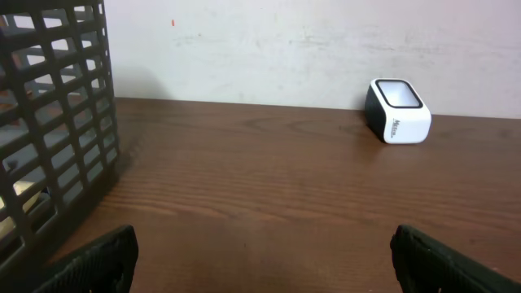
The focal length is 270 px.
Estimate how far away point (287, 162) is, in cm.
42.3
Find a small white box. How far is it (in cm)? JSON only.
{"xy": [396, 110], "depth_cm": 46.3}
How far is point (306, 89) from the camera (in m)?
0.593
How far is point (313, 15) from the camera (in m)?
0.517
